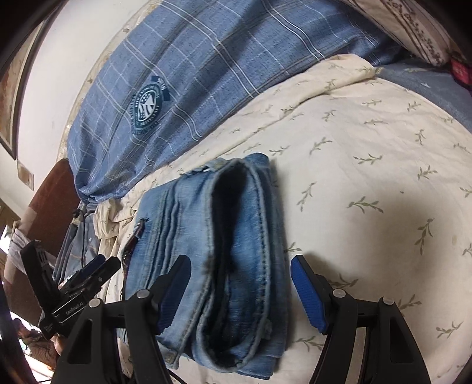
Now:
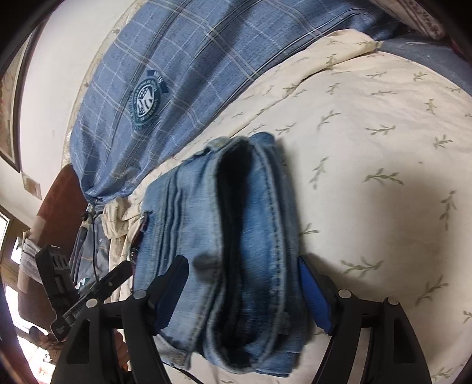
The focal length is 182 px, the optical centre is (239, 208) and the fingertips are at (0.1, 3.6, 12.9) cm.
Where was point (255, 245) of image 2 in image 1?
[244, 259]
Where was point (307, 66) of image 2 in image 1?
[306, 89]
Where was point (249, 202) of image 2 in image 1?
[240, 219]
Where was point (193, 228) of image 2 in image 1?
[188, 239]
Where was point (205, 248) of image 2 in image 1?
[198, 258]
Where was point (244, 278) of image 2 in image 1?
[232, 287]
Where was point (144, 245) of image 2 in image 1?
[138, 250]
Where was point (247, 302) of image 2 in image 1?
[234, 310]
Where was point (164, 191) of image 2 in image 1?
[162, 202]
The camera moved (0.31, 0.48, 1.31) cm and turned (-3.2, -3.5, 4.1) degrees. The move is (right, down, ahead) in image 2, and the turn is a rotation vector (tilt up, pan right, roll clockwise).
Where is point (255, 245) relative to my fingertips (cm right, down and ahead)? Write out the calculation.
In image 1: (244, 259)
Lens distortion: small
Without the rotation = (244, 259) rotated by (3.2, 3.5, -4.1) degrees = (258, 248)
Shift in x = 258 − 255 = 3 px, too small to triangulate
Estimated depth ≈ 12.4 cm
Right of the camera = (x − centre x) × depth ÷ focal length = (255 − 239) × 12.4 ÷ 182 = 1.1 cm
Down from the camera = (y − centre y) × depth ÷ focal length = (245 − 208) × 12.4 ÷ 182 = 2.5 cm
Offset = (right, down, depth) − fingertips = (1.1, 2.5, 12.4) − (0.1, 3.6, 12.9) = (1.0, -1.1, -0.5) cm
If I closed now, would that point be between the fingertips? maybe
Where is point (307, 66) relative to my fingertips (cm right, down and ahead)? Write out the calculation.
In image 1: (306, 89)
Lens distortion: too large to triangulate
Estimated depth ≈ 18.0 cm
Right of the camera ≈ 9.5 cm
Down from the camera ≈ -19.7 cm
Offset = (right, down, depth) − fingertips = (9.5, -19.7, 18.0) − (0.1, 3.6, 12.9) = (9.4, -23.3, 5.1) cm
If I closed now, would that point be between the fingertips? no
